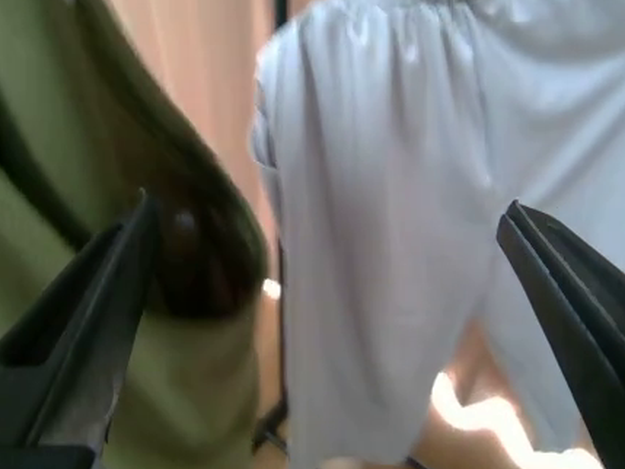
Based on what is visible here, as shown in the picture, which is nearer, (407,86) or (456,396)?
(407,86)

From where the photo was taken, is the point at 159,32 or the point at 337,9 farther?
the point at 159,32

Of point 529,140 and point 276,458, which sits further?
point 276,458

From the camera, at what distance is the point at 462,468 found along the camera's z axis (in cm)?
99.5

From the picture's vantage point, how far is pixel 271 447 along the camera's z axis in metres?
1.03

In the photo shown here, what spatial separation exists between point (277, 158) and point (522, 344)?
0.46m

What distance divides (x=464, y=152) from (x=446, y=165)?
20 mm

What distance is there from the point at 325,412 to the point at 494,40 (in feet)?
1.74

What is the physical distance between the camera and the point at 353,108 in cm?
39.0

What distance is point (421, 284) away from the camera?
56.1 cm

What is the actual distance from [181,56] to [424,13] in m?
0.74

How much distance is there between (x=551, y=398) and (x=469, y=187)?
1.411ft

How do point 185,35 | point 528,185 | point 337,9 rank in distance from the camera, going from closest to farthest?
1. point 337,9
2. point 528,185
3. point 185,35

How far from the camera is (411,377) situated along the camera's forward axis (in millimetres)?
668

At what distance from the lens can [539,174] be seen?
0.49 m

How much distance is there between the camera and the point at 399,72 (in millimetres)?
377

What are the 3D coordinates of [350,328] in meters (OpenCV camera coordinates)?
(0.048, 0.118, 0.590)

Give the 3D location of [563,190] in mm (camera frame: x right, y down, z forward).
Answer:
(266, -47, 504)

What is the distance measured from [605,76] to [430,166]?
16.8 centimetres

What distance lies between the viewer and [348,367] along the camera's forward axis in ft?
2.10

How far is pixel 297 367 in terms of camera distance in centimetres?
60.6

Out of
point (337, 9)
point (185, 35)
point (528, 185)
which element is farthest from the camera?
point (185, 35)

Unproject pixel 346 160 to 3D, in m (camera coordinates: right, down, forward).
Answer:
(0.031, -0.066, 0.426)
